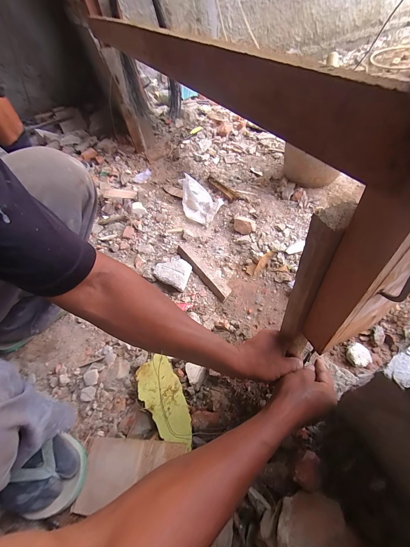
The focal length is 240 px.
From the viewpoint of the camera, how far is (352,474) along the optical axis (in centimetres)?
34.4

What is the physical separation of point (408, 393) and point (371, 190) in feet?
0.725

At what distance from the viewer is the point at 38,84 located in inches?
50.69

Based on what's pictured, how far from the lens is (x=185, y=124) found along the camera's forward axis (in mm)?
1118

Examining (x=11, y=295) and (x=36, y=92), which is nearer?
(x=11, y=295)

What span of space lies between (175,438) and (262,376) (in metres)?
0.179

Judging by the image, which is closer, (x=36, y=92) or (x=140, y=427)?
(x=140, y=427)

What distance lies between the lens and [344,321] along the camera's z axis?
0.256 meters

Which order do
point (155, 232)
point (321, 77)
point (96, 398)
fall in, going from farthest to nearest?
1. point (155, 232)
2. point (96, 398)
3. point (321, 77)

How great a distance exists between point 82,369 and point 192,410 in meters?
0.262

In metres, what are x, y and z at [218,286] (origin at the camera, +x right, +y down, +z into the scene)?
(0.034, 0.032, 0.595)

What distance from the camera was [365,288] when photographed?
0.694 feet

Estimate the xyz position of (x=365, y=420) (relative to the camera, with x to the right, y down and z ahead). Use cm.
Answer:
(23.0, 21.0, 33.6)

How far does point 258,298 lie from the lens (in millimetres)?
582

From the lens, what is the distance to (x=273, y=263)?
2.068 feet

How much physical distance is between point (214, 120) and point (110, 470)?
4.207ft

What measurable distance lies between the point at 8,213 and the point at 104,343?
15.97 inches

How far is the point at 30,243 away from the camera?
22.7 cm

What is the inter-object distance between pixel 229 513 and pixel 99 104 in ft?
5.772

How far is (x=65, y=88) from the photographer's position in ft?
4.311

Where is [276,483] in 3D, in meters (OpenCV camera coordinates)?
(0.105, 0.309, 0.347)

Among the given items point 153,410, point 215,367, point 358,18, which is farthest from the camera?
point 358,18

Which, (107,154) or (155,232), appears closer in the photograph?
(155,232)
